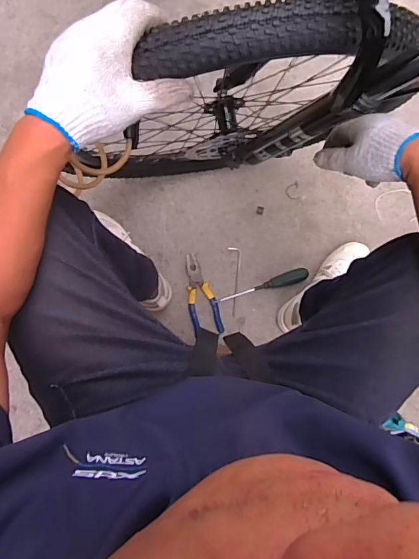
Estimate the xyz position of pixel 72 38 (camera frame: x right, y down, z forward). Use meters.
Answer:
(-0.125, -0.219, 0.368)

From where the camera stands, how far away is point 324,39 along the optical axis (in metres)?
0.384

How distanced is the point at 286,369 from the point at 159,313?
484 millimetres

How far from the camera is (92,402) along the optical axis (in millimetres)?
496

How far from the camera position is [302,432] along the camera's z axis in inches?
14.27

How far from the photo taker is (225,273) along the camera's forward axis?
37.74 inches

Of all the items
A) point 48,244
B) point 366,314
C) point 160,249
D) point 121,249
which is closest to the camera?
point 48,244

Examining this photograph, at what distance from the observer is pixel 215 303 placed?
3.105ft

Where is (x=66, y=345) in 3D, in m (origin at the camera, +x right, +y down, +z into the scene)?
(-0.169, 0.078, 0.478)

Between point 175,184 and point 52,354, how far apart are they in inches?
22.67

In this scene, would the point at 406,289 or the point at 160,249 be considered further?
the point at 160,249

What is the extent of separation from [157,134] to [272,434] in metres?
0.539

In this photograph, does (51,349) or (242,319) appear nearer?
(51,349)

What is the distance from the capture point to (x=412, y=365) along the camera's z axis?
1.617 ft

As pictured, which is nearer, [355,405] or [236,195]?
[355,405]

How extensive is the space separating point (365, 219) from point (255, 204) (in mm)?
273

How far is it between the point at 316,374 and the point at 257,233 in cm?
51.0

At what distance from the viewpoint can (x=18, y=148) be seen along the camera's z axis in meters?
0.377

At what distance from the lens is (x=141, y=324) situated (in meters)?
0.523

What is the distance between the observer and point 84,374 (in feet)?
1.606

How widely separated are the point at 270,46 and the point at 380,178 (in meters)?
0.213

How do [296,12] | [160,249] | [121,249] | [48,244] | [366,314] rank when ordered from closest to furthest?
[296,12], [48,244], [366,314], [121,249], [160,249]

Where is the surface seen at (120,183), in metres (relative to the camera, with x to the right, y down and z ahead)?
(-0.208, -0.225, 0.948)
